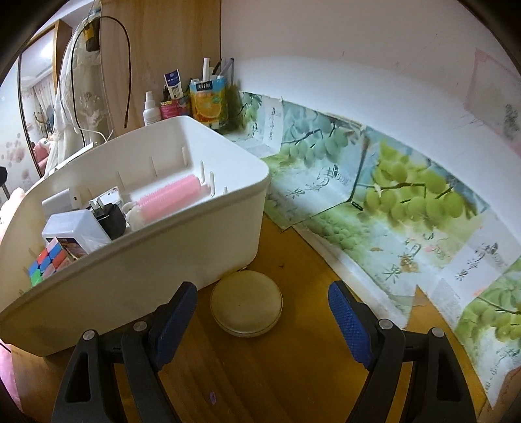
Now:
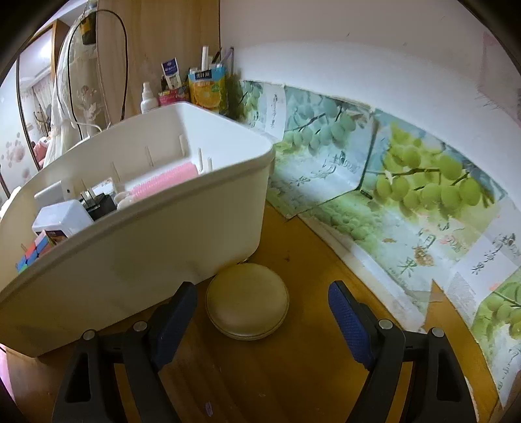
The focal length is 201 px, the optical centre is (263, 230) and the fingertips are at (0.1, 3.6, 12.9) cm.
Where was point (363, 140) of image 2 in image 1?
[355, 155]
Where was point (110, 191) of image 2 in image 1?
[117, 200]
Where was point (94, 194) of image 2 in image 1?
[102, 203]
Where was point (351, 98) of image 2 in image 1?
[344, 116]
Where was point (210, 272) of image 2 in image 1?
[214, 278]
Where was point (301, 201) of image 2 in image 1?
[296, 213]
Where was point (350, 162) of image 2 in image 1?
[342, 175]
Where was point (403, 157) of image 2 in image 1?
[391, 172]
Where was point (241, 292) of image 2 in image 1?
[241, 295]
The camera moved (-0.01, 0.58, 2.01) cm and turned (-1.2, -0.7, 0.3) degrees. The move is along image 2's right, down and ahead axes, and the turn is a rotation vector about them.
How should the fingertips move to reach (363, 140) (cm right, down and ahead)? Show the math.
Same point in image 1: (355, 155)
Lens distortion: too large to triangulate
Depth ≈ 18.6 cm
Right of the camera ≈ 11.0 cm
Down from the camera ≈ -9.9 cm
Offset = (right, down, depth) − fingertips = (11.0, -9.9, 18.6) − (0.1, 3.6, 12.9) = (10.9, -13.5, 5.7) cm
If I closed now, would that point be between the fingertips? no
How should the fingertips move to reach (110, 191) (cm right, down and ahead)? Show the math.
Same point in image 1: (117, 200)
Lens distortion: too large to triangulate
Depth ≈ 19.3 cm
Right of the camera ≈ -19.0 cm
Down from the camera ≈ -4.8 cm
Offset = (right, down, depth) − fingertips = (-19.0, -4.8, 19.3) − (0.1, 3.6, 12.9) = (-19.1, -8.4, 6.4) cm
If I closed now, would that point be between the fingertips? no
